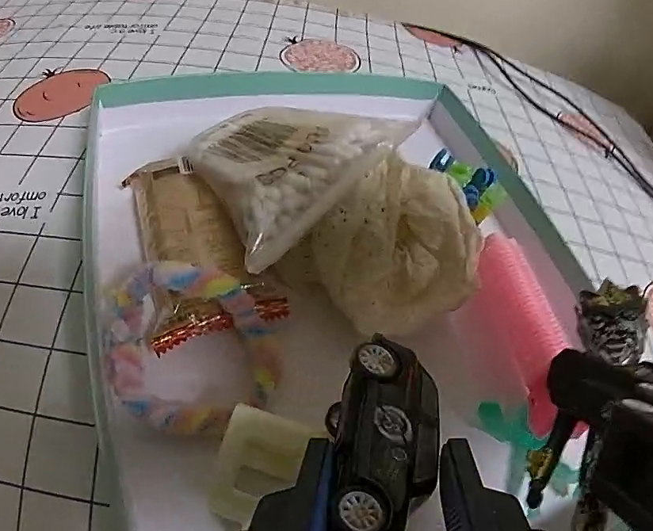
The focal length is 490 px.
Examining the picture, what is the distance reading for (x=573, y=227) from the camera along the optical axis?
0.303m

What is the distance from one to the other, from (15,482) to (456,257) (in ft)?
0.654

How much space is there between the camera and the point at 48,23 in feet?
1.138

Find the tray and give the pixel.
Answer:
[101, 229]

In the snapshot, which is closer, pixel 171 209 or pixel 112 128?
pixel 171 209

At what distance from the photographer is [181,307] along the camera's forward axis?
0.179 meters

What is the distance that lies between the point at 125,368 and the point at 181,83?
0.172 metres

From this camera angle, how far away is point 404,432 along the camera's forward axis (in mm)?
111

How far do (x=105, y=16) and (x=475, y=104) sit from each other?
0.335 meters

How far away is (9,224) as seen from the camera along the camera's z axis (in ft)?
0.691

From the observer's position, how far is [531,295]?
20.9 centimetres

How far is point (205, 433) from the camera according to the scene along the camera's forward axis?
0.546 feet

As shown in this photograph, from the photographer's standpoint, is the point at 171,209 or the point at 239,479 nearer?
the point at 239,479

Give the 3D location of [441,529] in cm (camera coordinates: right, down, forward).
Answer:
(4.2, 9.9, 16.0)

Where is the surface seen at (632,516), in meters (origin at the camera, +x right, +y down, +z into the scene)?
(0.048, 0.039, 0.058)

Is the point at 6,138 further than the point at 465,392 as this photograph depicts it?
Yes

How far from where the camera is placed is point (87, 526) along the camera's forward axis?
13.8cm

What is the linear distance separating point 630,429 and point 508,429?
13.0 centimetres
